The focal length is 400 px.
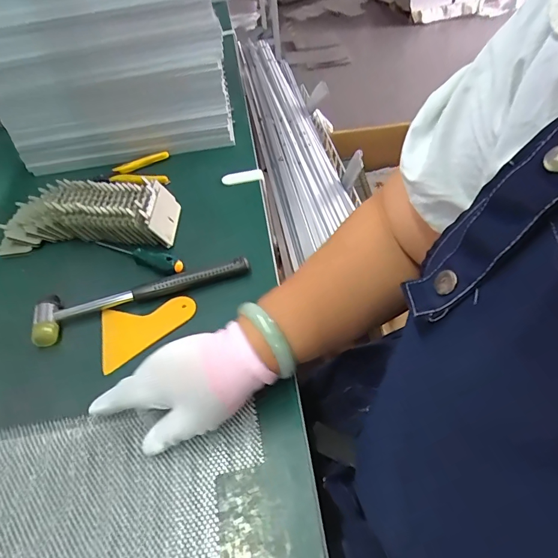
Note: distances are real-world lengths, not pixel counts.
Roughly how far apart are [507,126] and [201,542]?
33.5 cm

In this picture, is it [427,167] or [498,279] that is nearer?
[498,279]

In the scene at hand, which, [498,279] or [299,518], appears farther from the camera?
[299,518]

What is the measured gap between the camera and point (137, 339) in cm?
41.6

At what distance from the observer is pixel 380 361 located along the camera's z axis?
1.338 feet

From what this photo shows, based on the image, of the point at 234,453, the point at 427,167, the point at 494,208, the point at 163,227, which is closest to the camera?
the point at 494,208

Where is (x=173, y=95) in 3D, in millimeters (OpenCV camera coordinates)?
(-159, -275, 605)

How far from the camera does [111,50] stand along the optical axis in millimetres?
537

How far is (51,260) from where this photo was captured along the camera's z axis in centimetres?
51.6

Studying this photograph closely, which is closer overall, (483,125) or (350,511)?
(483,125)

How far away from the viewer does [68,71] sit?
0.56 metres

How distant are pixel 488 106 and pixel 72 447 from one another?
15.41 inches

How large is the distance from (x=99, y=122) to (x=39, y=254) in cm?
22.9

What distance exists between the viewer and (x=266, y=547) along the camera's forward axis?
28.8cm

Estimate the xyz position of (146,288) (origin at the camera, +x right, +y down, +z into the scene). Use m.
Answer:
(-0.149, 0.010, 0.450)

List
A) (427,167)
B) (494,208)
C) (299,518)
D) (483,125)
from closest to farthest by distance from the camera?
(494,208) < (483,125) < (427,167) < (299,518)

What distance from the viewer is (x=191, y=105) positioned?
2.030ft

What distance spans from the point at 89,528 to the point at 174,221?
350 mm

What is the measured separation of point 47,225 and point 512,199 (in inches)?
20.96

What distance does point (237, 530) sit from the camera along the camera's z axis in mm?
297

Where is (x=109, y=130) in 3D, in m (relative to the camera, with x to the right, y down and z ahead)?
(-0.263, -0.230, 0.625)

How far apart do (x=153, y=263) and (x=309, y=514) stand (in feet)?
1.04

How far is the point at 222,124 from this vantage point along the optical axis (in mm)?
634
